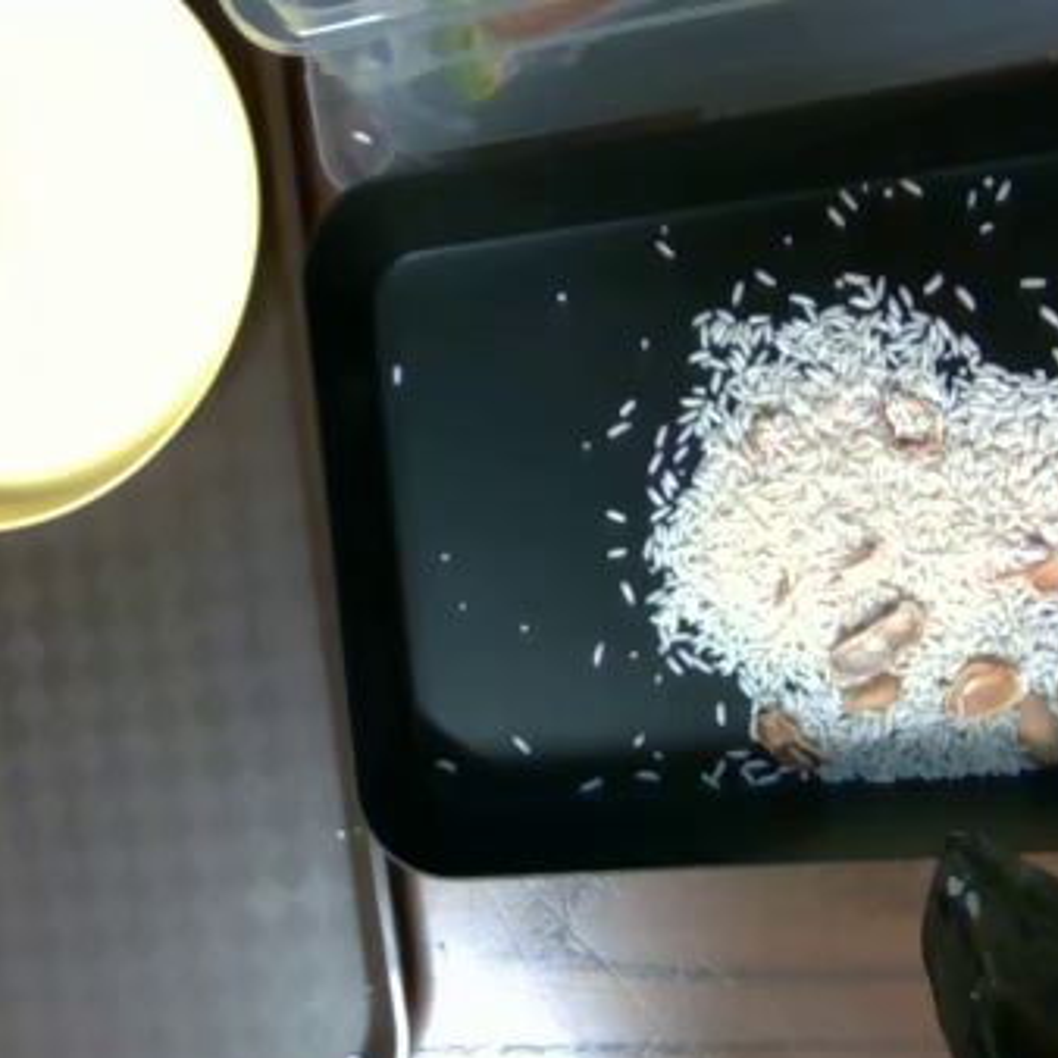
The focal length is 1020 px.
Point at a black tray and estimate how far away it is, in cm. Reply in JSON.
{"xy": [439, 236], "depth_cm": 29.5}
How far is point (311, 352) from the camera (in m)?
0.286
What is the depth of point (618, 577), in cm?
29.3
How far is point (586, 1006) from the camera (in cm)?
30.1
